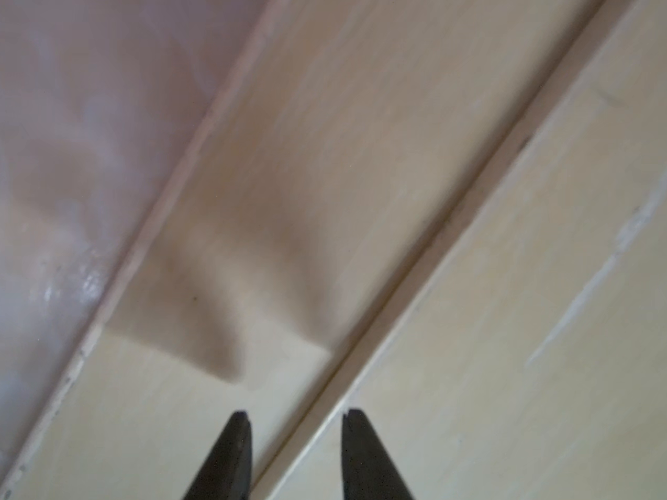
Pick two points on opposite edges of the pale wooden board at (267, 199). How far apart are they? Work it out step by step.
True size: about 7.2 cm
Edge pixels: (193, 147), (391, 287)
Apparent size = sqrt((391 - 193)^2 + (287 - 147)^2) = 242 px
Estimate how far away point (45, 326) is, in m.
0.10
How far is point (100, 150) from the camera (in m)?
0.09
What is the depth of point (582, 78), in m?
0.10
